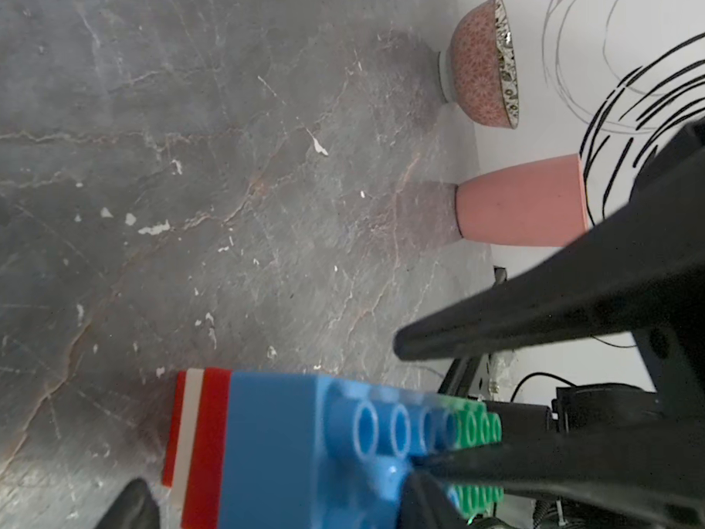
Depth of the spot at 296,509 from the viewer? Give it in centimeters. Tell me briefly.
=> I'd say 8.6 centimeters.
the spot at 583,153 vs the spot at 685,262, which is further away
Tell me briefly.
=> That would be the spot at 583,153.
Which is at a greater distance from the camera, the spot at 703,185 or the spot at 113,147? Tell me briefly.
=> The spot at 113,147, it's more distant.
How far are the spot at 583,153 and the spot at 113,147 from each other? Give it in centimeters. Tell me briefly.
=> That's roughly 61.8 centimeters.
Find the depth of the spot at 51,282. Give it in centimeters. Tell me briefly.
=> About 12.3 centimeters from the camera.
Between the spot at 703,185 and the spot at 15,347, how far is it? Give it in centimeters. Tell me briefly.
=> Best guess: 15.3 centimeters.
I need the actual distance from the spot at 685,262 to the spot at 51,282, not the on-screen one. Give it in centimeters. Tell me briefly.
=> My estimate is 14.1 centimeters.
